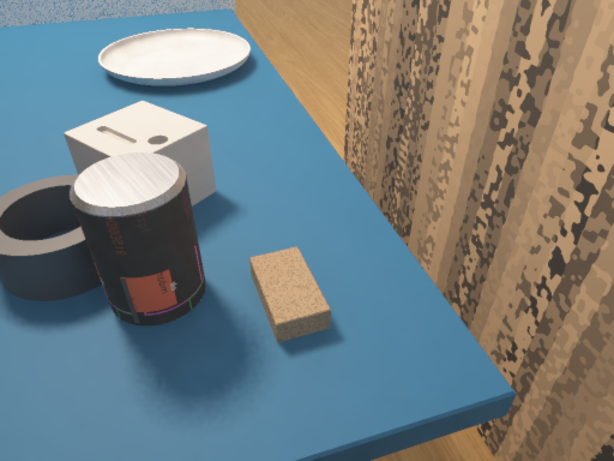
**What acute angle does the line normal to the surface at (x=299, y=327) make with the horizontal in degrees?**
Approx. 0 deg

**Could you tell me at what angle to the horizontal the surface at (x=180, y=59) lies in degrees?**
Approx. 0 deg

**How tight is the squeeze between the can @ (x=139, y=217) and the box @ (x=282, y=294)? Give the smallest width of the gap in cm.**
Approx. 3.7 cm

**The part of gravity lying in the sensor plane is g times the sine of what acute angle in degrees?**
Approx. 51 deg

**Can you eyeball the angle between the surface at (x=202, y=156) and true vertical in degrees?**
Approx. 0 deg

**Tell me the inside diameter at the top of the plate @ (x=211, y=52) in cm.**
Approx. 23.0 cm

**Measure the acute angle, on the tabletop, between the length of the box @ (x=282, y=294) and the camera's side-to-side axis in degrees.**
Approx. 70 deg

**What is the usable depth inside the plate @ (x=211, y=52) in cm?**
Approx. 2.2 cm

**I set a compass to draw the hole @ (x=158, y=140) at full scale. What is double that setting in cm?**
Approx. 1.8 cm

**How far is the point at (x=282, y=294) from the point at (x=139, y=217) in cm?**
Approx. 11.8 cm

